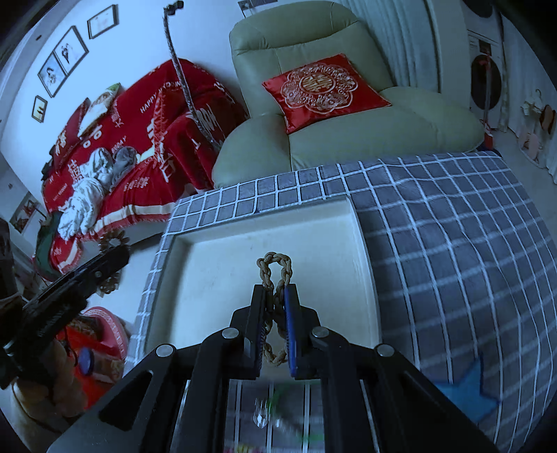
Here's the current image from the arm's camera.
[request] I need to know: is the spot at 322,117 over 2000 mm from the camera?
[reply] no
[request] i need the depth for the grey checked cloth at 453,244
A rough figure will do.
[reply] 203 mm
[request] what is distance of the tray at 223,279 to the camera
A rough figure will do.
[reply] 292 mm
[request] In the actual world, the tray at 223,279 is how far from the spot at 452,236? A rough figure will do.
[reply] 321 mm
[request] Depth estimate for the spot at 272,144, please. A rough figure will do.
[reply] 630 mm
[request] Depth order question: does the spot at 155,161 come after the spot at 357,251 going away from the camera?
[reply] yes
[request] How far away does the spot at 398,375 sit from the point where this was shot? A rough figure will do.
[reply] 48 mm
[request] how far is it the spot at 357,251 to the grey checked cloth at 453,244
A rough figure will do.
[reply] 136 mm
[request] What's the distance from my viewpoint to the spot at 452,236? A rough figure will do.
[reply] 208 mm
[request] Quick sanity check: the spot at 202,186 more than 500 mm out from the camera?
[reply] yes
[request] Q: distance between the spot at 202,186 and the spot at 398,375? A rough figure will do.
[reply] 896 mm
